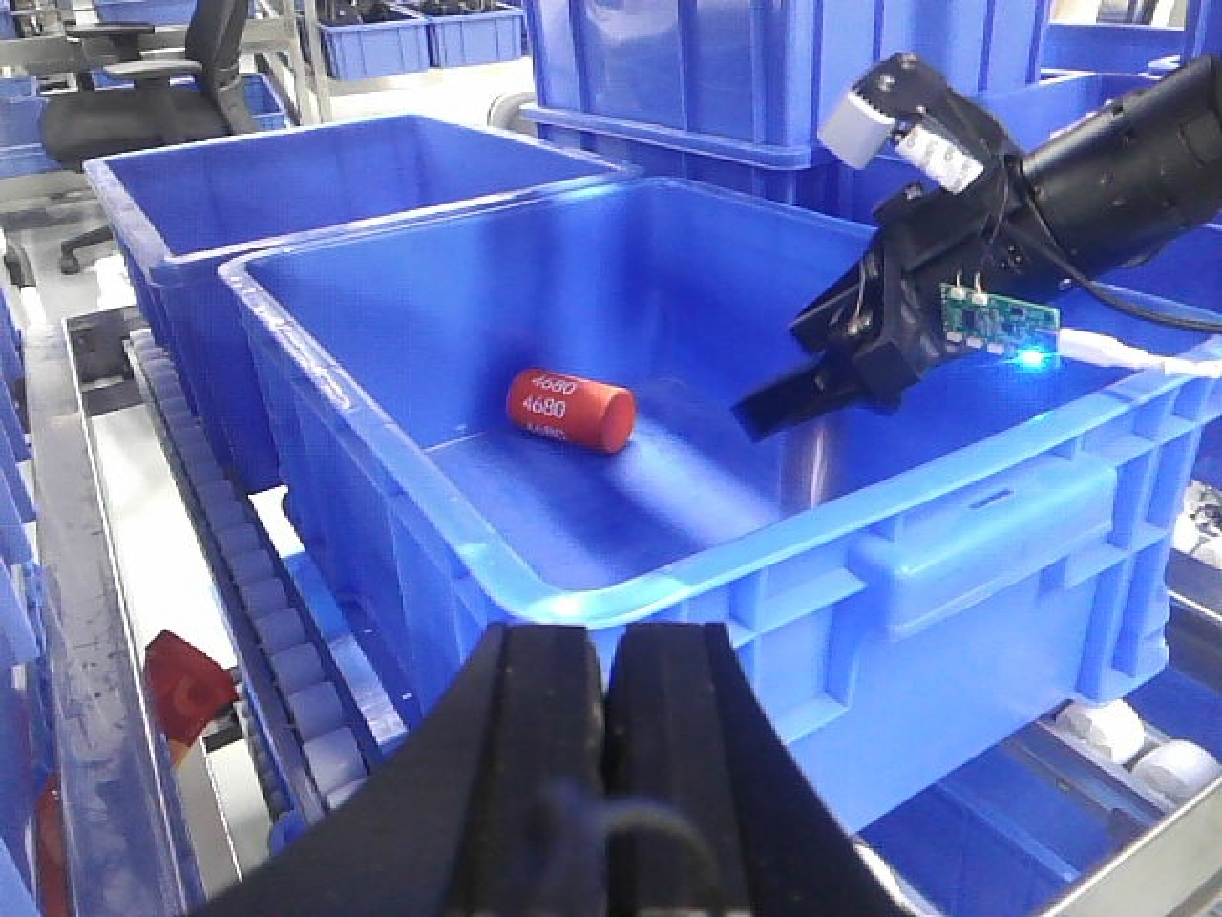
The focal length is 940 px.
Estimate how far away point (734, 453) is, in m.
0.62
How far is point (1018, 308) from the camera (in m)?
0.38
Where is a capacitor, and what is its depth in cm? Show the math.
Location: (571, 409)
Edge pixels: (508, 391), (635, 426)
Size in the image = sqrt((635 - 508)^2 + (426 - 391)^2) = 132 px
Physical size: about 9.4 cm
Depth = focal length * physical size / size in the image = 940 * 9.4 / 132 = 66.9 cm
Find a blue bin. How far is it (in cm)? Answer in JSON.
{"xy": [953, 528], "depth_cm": 29.0}
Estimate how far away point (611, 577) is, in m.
0.53
